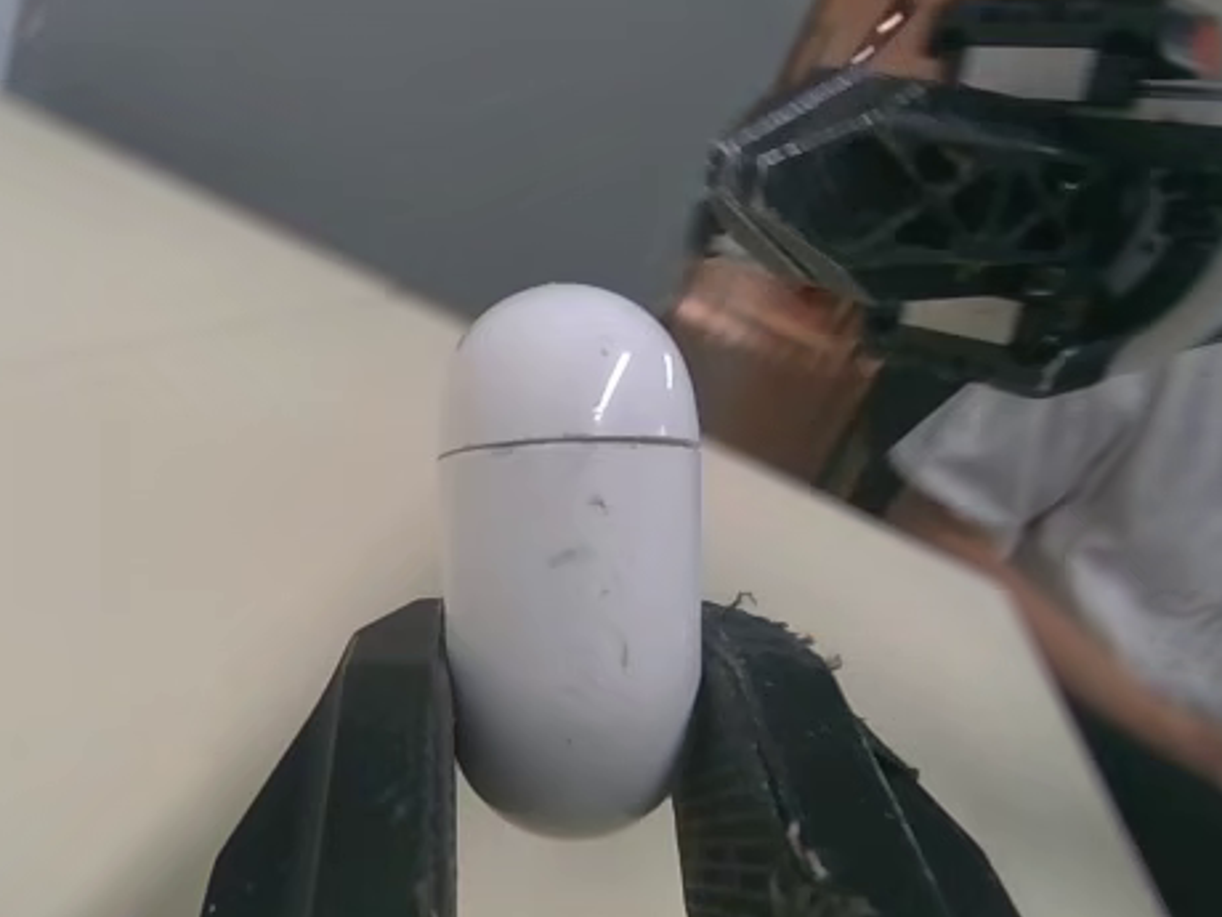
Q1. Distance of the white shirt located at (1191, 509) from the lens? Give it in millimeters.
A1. 933 mm.

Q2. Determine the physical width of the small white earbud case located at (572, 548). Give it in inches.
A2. 0.8 in.

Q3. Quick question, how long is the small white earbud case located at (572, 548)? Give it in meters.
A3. 0.042 m.

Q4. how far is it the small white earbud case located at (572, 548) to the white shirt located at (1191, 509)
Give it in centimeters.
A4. 106.7 cm.

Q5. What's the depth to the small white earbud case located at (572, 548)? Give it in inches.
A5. 3.0 in.

